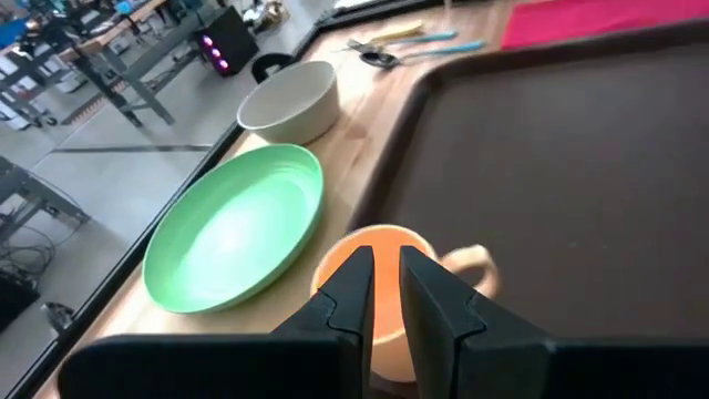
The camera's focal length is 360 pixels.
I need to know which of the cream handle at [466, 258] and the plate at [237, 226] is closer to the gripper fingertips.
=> the cream handle
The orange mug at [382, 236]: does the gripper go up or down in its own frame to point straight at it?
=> down
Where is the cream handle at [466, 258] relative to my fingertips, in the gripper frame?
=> right: 6.4 cm, down: 6.4 cm, forward: 12.0 cm
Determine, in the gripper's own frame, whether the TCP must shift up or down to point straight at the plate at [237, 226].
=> down
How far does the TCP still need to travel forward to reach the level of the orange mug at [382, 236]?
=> 13.9 cm
